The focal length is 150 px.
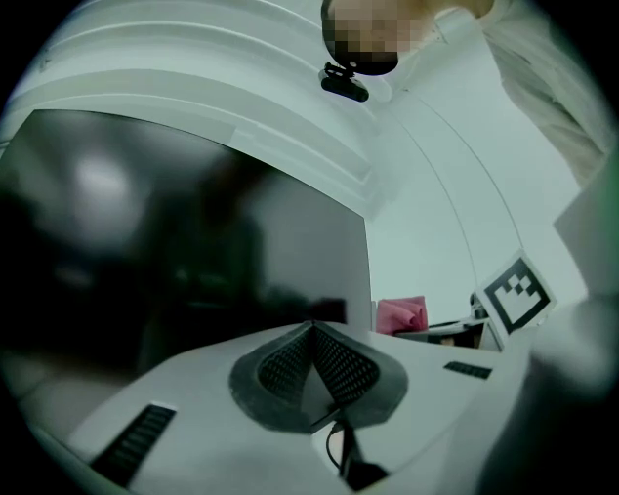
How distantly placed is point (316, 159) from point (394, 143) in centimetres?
75.4

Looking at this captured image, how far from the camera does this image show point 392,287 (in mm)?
856

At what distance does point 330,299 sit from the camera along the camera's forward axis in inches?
7.66

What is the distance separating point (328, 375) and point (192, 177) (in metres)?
0.198

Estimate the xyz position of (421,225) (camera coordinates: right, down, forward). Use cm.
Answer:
(69.6, -14.1, 78.6)

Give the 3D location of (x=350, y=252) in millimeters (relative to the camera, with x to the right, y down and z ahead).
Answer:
(69, 8, 246)

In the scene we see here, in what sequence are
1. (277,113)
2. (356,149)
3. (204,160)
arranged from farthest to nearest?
(356,149)
(277,113)
(204,160)

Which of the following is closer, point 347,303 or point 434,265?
point 347,303

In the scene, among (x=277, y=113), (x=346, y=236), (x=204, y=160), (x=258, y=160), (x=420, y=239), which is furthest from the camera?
(x=420, y=239)

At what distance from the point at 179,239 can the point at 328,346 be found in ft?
0.452

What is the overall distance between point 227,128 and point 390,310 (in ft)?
3.030

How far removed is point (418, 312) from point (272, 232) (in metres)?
0.221

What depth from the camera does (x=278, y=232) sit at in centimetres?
16.2

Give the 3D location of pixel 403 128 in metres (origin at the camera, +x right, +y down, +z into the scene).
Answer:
(0.803, -1.024, 0.930)

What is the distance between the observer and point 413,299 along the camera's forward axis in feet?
0.604

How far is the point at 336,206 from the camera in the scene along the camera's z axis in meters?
0.247

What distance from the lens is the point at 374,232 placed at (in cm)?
102.5

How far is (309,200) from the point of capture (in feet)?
0.672

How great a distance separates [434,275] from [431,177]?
63.9 centimetres

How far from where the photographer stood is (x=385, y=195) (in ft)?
3.307

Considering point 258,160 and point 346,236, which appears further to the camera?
point 346,236

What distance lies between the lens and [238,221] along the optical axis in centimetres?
13.4

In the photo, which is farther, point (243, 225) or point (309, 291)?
point (309, 291)
